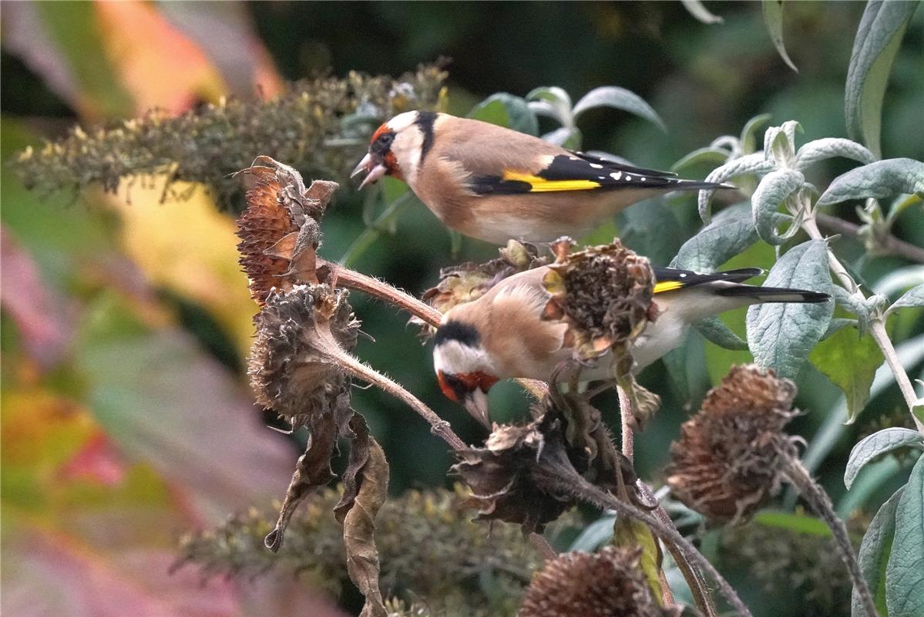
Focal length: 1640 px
Query: More than 0.4 metres between the camera and point (498, 139)?
A) No B) Yes
Result: B
Query: camera to the dried seed cluster near (233, 135) distance pls
A) 0.956 metres B) 1.448 metres C) 0.416 metres D) 0.631 metres
Result: D
Query: What's the depth to the european goldfinch near (542, 342)?
A) 0.467 metres B) 0.215 metres
Result: A
Query: Can you tell me whether point (713, 418) or point (332, 333) is closer to the camera?
A) point (713, 418) B) point (332, 333)
Result: A
